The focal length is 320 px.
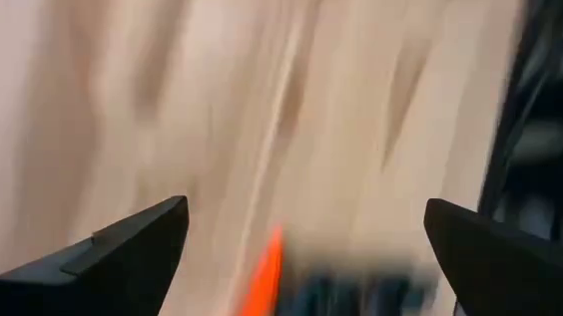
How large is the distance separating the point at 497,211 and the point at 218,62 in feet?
1.044

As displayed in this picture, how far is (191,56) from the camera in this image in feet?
0.769

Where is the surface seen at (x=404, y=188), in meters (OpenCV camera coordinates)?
(0.115, 0.029, 0.301)

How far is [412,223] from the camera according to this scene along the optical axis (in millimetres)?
306

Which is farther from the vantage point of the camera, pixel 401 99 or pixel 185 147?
pixel 401 99

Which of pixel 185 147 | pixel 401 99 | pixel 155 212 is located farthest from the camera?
pixel 401 99

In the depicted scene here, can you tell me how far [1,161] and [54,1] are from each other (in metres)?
0.107

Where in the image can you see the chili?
(264,284)

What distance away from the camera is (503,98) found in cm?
33.4

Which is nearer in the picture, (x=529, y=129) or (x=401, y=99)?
(x=401, y=99)

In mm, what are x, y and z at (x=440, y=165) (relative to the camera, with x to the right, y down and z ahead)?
(155, 8, 313)

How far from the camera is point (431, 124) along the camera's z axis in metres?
0.307

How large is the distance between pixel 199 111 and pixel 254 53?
62 mm

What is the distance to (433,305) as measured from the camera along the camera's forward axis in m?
0.320

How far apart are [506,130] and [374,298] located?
22.2 cm

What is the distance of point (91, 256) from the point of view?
0.065 metres

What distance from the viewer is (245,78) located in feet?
0.812

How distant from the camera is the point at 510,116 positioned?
1.094 feet
